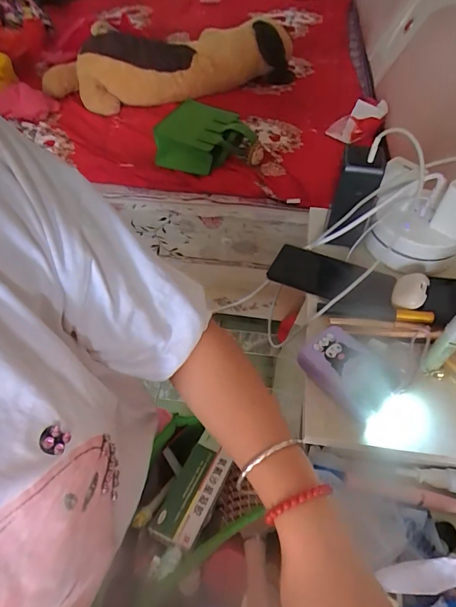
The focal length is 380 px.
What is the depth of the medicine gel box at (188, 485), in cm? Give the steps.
Opposite edges: (220, 446), (165, 542)
Physical size ≈ 11.7 cm
Size in pixels = sqrt((220 - 165)^2 + (542 - 446)^2) = 111 px
Distance from the camera = focal length * physical size / size in pixels = 380 * 11.7 / 111 = 40.1 cm
